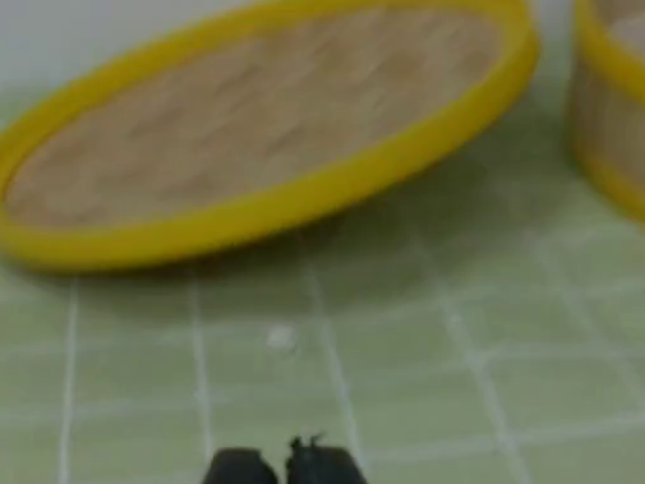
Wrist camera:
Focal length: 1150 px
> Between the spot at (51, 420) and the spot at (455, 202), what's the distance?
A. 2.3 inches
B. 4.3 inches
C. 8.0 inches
C
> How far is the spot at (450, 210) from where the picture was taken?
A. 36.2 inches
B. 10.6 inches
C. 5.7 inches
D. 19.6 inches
D
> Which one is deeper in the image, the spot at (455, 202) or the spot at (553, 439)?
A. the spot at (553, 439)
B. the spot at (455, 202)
B
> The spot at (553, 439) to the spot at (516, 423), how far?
0.5 inches
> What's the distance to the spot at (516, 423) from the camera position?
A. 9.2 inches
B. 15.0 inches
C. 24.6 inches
B
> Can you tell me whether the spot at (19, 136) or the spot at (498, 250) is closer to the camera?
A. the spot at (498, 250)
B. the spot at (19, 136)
A
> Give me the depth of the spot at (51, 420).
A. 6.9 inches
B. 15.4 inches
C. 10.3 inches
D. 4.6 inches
B
